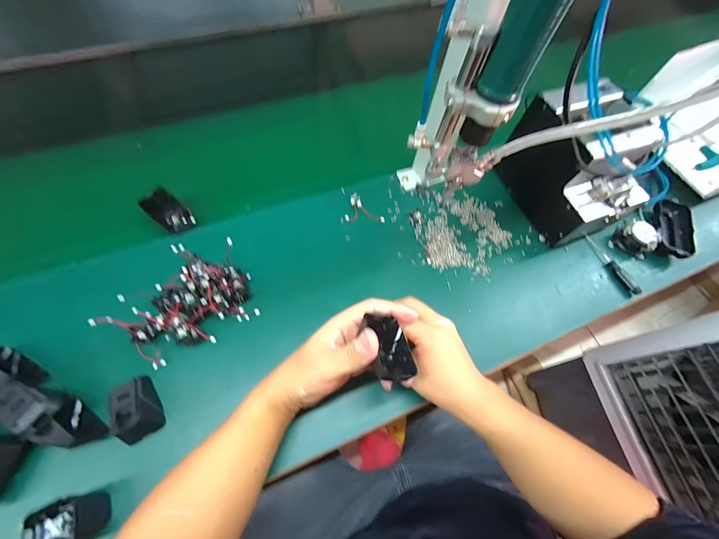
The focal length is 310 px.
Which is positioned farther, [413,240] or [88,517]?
[413,240]

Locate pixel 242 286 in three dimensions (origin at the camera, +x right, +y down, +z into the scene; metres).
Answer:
(-0.160, 0.024, 0.430)

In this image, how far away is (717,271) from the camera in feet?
4.323

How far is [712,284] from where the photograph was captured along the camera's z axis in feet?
4.391

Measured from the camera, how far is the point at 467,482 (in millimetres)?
427

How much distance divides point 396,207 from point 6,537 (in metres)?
0.581

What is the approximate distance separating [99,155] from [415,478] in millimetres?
968

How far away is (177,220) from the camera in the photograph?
0.477m

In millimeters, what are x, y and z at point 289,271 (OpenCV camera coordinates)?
(-102, 2, 458)

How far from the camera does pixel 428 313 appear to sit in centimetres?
36.8

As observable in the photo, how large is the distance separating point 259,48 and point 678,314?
1745mm

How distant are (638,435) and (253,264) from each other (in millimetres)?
861

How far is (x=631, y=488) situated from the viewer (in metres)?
0.313

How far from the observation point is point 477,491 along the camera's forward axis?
393 millimetres

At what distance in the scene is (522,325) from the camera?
0.440 meters

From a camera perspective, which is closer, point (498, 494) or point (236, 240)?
point (498, 494)

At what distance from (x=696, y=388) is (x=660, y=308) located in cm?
90.4

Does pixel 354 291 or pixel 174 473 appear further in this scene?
pixel 354 291

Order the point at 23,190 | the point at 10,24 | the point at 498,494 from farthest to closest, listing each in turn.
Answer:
1. the point at 10,24
2. the point at 23,190
3. the point at 498,494

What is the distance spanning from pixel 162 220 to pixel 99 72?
1.880 ft

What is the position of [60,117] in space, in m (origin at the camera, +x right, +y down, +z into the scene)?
(-0.678, -0.344, 0.712)

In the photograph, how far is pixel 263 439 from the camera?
0.305m

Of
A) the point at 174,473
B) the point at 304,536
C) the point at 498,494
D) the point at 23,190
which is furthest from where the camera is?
the point at 23,190
